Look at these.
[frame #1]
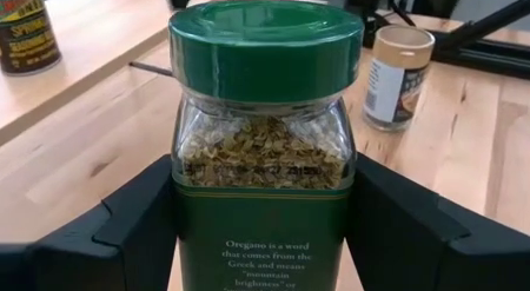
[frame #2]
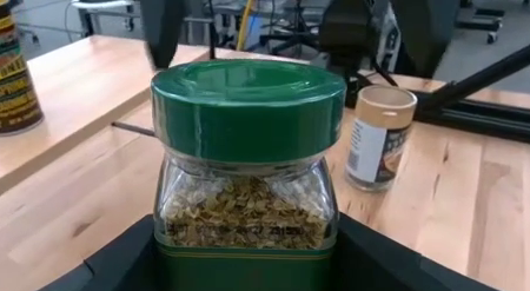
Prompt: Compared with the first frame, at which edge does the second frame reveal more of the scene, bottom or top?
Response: top

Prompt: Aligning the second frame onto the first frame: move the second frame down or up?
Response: up

